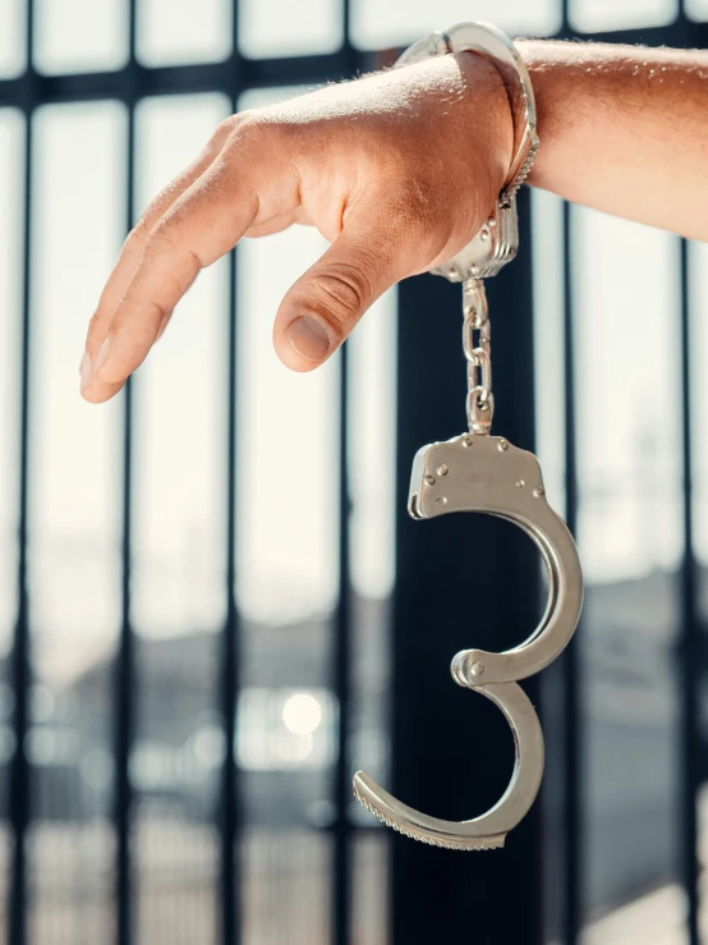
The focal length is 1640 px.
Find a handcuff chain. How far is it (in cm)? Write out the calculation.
Position in the image: (478, 357)
Edges: (473, 279), (482, 435)
Size in pixels = sqrt((482 - 473)^2 + (435 - 279)^2) = 156 px
True size: about 5.4 cm
Depth = focal length * true size / size in pixels = 1640 * 5.4 / 156 = 56.8 cm
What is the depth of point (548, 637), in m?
0.554
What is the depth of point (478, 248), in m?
0.575
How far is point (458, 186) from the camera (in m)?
0.545
